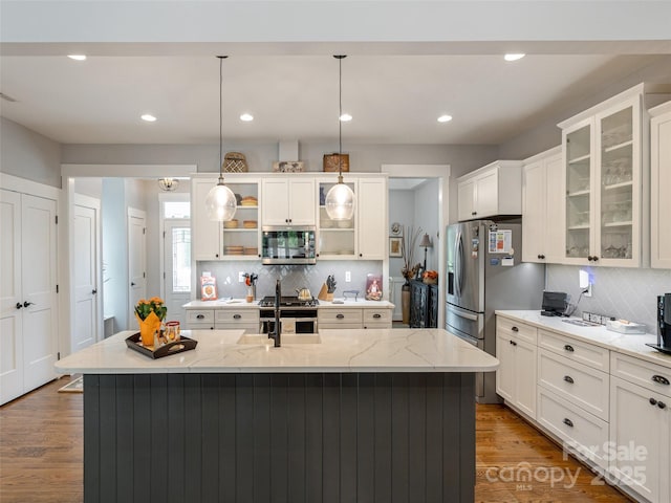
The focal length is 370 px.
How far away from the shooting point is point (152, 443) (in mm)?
2045

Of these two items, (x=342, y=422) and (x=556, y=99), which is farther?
(x=556, y=99)

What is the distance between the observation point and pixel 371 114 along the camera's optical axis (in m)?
3.63

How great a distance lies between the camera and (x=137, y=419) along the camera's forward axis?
204 cm

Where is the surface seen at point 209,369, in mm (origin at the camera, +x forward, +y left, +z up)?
(1861, 630, -588)

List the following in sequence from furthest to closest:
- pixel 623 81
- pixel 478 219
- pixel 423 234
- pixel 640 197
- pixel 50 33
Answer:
pixel 423 234
pixel 478 219
pixel 623 81
pixel 640 197
pixel 50 33

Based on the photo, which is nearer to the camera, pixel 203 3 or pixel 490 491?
pixel 203 3

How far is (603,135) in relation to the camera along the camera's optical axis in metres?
2.69

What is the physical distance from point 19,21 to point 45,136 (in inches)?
121

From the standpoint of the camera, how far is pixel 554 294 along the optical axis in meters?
3.43

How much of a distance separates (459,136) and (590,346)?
8.86 ft

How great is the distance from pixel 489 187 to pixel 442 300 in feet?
4.93

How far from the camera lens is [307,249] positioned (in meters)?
4.36

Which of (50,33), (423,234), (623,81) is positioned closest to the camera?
(50,33)

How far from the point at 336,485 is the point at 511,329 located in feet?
7.25

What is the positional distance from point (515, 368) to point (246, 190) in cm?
341

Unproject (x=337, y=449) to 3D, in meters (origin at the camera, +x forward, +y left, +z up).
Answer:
(2.05, -0.01, -1.08)

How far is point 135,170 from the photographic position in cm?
458

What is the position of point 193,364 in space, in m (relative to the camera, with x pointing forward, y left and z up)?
(1.90, 0.72, -0.57)

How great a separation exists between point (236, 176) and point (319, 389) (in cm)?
305

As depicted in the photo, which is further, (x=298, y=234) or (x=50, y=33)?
(x=298, y=234)

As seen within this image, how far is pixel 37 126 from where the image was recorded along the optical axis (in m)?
3.96

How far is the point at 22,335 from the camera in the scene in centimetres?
395
